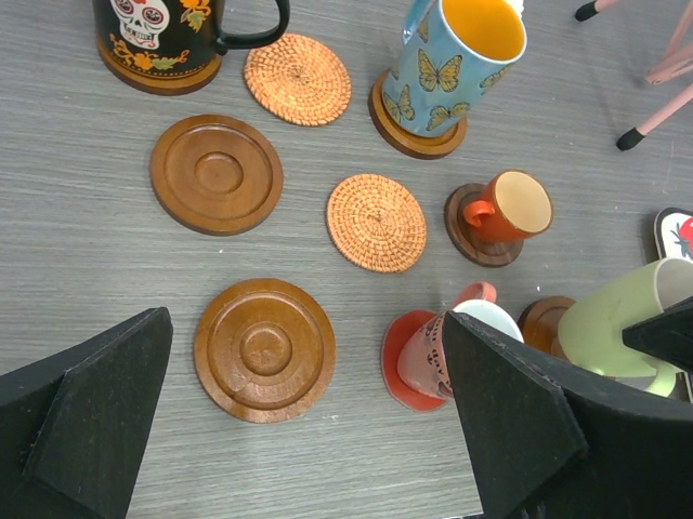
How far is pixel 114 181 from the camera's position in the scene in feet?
1.175

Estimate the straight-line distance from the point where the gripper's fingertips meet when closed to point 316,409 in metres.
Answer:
0.232

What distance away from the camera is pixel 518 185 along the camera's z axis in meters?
0.430

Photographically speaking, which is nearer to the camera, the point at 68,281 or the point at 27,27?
the point at 68,281

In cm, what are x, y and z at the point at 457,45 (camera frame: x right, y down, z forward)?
(8.7, -16.8, 37.3)

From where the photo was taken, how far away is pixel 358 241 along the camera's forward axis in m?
0.416

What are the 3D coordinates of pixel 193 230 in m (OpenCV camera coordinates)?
(-0.124, -0.023, 0.369)

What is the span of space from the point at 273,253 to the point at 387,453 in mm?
184

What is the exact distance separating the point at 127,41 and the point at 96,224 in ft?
0.474

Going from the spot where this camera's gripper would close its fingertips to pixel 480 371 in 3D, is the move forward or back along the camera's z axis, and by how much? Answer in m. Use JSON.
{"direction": "back", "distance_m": 0.030}

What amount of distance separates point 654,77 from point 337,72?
454mm

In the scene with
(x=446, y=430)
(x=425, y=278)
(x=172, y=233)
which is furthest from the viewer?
(x=425, y=278)

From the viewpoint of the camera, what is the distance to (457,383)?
0.137 meters

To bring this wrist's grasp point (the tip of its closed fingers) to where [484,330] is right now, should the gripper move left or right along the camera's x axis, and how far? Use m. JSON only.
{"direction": "right", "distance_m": 0.049}

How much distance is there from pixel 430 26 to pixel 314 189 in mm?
165

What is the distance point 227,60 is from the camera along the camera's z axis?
0.435 metres

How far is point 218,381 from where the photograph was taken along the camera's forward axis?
331 millimetres

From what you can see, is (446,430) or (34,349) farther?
(446,430)

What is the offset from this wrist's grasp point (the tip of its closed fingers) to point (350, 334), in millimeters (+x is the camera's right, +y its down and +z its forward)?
(16, 44, 241)

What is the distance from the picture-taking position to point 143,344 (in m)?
0.121

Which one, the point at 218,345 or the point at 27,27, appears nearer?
the point at 218,345

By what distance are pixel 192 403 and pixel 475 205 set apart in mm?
282

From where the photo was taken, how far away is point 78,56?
38.1cm

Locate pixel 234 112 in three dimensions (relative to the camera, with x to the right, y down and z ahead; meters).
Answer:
(-0.102, -0.133, 0.419)

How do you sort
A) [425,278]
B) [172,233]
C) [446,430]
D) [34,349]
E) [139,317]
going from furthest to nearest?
[425,278] > [446,430] > [172,233] > [34,349] > [139,317]

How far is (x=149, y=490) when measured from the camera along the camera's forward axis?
0.986 feet

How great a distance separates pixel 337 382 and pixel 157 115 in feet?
0.890
